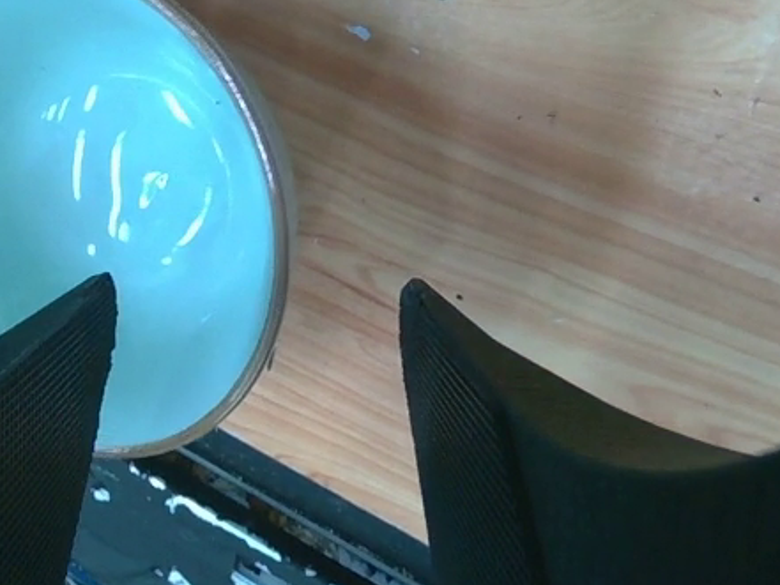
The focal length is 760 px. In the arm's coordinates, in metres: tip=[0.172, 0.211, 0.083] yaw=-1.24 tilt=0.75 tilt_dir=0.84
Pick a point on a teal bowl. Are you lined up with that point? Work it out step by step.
Teal bowl: pixel (76, 158)
Going straight down, the gripper lands at: (274, 280)
Offset right in the picture ~ -0.073 m
Offset up in the picture ~ 0.016 m
Picture right, in the arm's axes = (cos(yaw), sin(yaw)) = (cos(-1.24), sin(-1.24)) = (0.325, -0.946)
Picture up, in the arm's axes = (-sin(yaw), cos(yaw)) = (0.946, 0.325)
Move = offset right * picture right + offset up * picture up = -0.073 * (0.325, -0.946) + 0.016 * (0.946, 0.325) = (-0.009, 0.074) m
Goal = tip + move = (0.172, 0.211) + (-0.009, 0.074) = (0.163, 0.285) m
Length of the move = sqrt((-0.009)**2 + 0.074**2) = 0.075 m
Lined up (within 0.02 m)? 0.075 >= 0.02, so no
